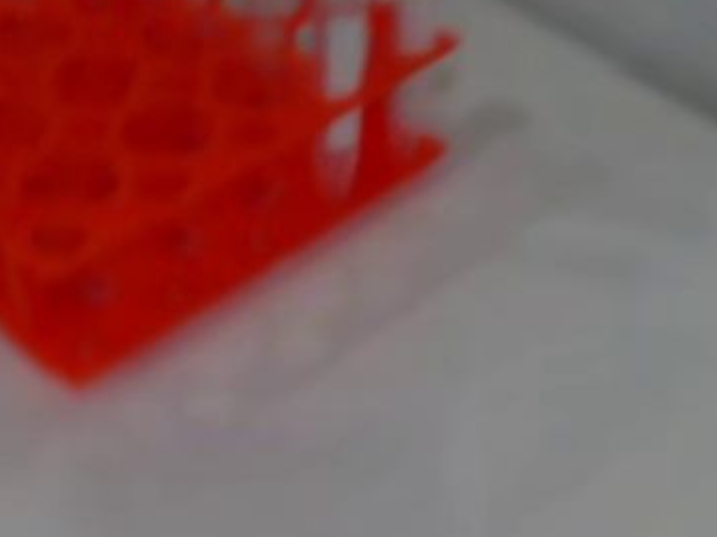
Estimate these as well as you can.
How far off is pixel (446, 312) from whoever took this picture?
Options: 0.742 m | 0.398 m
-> 0.398 m
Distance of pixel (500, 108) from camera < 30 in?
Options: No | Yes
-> Yes
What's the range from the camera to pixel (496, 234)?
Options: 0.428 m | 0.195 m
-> 0.428 m
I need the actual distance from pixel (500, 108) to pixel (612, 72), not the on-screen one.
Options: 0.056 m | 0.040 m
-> 0.056 m
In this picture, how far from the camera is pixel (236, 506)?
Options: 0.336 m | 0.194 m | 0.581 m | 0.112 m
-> 0.336 m
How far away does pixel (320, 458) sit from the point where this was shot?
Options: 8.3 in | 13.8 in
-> 13.8 in
